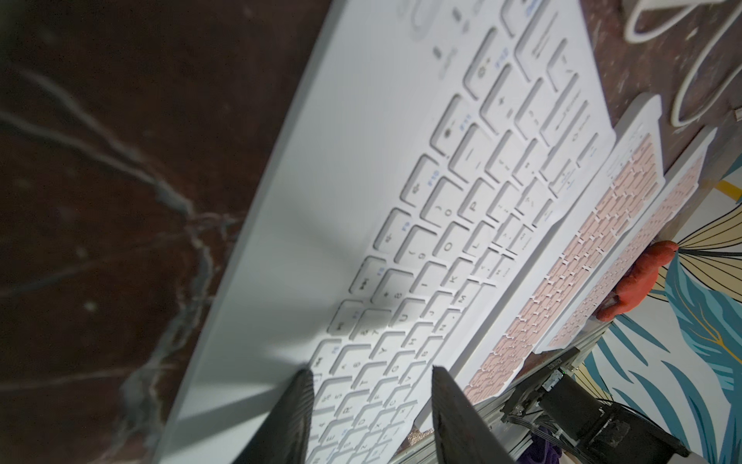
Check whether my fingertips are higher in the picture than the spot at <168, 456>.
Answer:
Yes.
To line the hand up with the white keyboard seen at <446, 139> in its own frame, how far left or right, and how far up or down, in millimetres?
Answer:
22 millimetres to the right, 76 millimetres up.
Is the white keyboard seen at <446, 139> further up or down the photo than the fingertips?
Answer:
Up.
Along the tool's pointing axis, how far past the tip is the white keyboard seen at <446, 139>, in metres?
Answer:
Roughly 0.016 metres.
